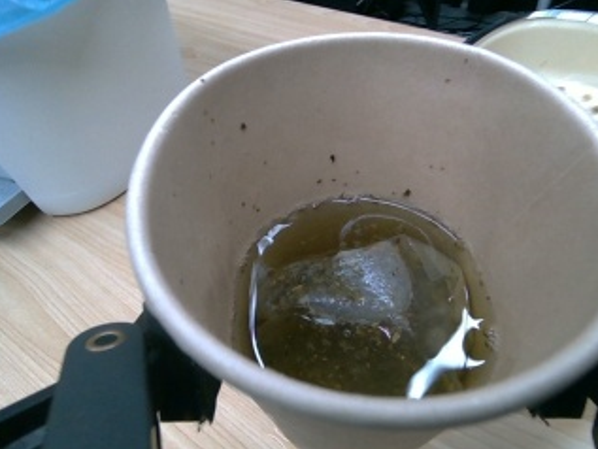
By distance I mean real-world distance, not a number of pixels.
Say how far the spot at x=202, y=51 is from the spot at x=221, y=432. Reply in plain English. -> Best guess: 0.407 m.
Can you tell how much farther the camera is from the spot at x=38, y=197 than from the spot at x=532, y=23? Reply in plain English. -> Around 0.094 m, I think.
dist the spot at x=21, y=348 to the spot at x=532, y=23? Reply in plain English. -> About 0.324 m, straight-line.
what is distance of the spot at x=91, y=110 to the camera
Reply in plain English. -> That's 0.266 m.
